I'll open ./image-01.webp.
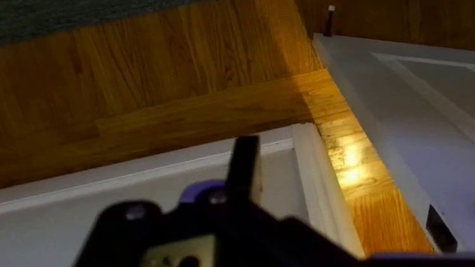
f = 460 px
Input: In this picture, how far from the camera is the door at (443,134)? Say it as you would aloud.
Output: fifty-four centimetres
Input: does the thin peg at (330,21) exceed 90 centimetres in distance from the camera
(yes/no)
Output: yes
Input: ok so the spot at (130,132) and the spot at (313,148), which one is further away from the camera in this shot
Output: the spot at (130,132)
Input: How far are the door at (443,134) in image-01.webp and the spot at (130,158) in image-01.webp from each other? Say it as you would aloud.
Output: one hundred six centimetres
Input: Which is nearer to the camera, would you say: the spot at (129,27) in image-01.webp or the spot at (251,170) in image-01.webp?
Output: the spot at (251,170) in image-01.webp
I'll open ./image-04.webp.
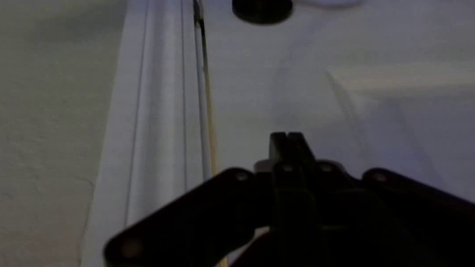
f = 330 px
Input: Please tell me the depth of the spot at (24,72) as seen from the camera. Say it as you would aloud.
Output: twenty-nine centimetres
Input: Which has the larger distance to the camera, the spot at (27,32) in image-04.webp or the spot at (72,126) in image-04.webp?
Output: the spot at (27,32) in image-04.webp
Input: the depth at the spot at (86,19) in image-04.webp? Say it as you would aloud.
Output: thirty-four centimetres
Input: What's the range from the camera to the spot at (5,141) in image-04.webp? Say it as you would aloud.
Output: twenty-five centimetres
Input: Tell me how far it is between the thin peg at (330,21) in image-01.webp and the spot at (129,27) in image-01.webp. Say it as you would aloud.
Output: fifty-four centimetres
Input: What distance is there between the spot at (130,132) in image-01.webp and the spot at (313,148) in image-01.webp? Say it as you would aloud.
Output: fifty-four centimetres
